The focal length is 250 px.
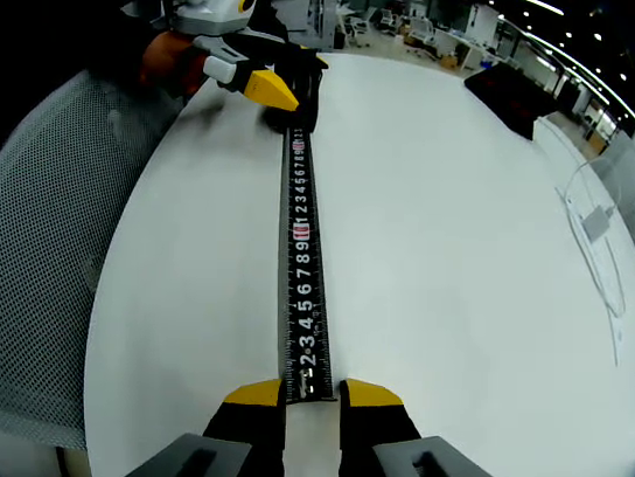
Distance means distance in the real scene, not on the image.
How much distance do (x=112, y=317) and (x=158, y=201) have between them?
111mm

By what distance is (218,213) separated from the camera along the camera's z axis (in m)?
0.186

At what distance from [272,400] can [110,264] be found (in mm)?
182

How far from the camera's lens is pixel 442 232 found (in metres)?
0.187

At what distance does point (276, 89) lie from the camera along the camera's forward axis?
0.579 ft

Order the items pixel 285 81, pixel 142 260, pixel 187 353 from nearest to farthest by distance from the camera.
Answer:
pixel 187 353
pixel 142 260
pixel 285 81

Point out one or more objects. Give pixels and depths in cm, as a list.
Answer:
- blade (301, 254): 15.2 cm

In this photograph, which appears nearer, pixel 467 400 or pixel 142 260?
pixel 467 400

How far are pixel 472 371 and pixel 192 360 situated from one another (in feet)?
0.608

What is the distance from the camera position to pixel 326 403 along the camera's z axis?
11.7 centimetres

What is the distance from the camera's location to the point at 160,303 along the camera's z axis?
0.468 feet

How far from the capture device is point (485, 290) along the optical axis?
0.160m

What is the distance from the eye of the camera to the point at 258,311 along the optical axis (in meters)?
0.145

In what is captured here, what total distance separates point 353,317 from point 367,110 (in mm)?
261

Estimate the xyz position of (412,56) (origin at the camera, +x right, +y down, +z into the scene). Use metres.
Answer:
(1.351, -2.615, 2.634)

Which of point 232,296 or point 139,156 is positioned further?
point 139,156

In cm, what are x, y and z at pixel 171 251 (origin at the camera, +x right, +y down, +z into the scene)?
(-11.1, 0.8, 16.5)

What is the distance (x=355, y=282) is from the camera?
6.28 inches
